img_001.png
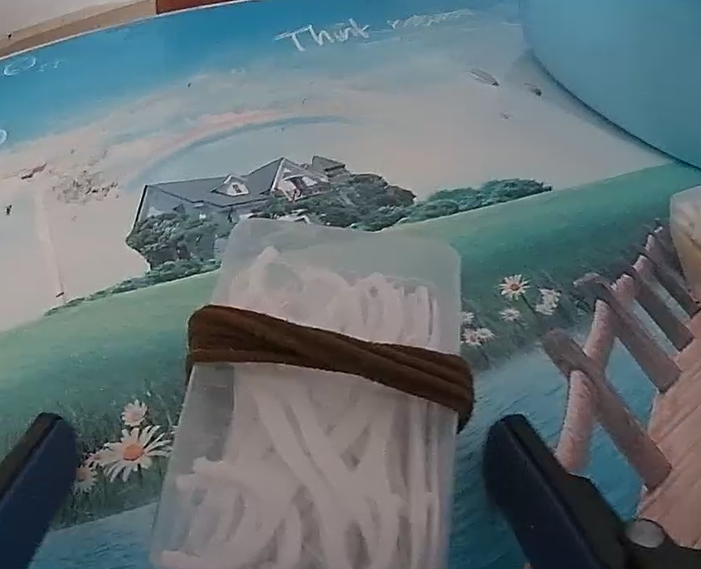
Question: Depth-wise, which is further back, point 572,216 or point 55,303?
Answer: point 572,216

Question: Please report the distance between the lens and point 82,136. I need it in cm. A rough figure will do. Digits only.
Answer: 18

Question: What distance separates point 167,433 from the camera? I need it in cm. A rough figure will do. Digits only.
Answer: 11

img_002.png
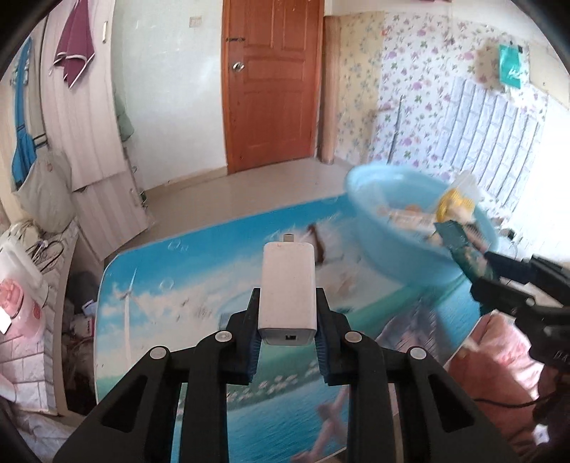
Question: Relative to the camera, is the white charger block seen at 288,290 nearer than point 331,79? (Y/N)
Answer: Y.

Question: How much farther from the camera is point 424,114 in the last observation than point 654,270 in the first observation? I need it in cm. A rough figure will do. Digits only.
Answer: 85

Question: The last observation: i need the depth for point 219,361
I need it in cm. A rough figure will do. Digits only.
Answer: 6

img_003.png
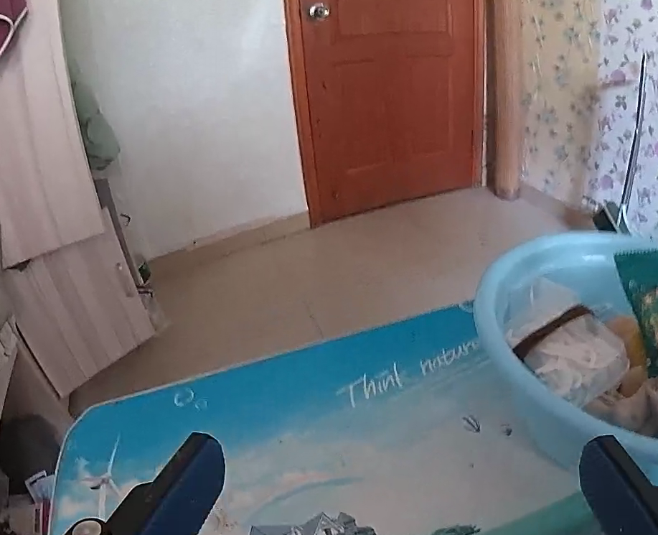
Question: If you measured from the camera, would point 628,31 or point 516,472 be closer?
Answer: point 516,472

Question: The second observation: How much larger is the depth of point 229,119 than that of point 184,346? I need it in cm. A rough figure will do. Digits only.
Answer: 121

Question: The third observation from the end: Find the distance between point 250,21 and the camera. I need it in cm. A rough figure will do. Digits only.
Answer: 27

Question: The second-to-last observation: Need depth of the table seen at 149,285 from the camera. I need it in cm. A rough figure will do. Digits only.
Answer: 25

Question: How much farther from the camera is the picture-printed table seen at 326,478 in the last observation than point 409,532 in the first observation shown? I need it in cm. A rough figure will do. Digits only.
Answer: 20

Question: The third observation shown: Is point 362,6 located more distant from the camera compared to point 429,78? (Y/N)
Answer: N.

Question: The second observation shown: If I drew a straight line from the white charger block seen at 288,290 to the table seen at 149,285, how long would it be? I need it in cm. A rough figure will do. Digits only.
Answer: 24

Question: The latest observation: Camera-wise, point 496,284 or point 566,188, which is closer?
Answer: point 496,284

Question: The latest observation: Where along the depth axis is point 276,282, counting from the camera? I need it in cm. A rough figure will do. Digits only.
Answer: 152

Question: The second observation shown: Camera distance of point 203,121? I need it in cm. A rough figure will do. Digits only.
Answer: 131

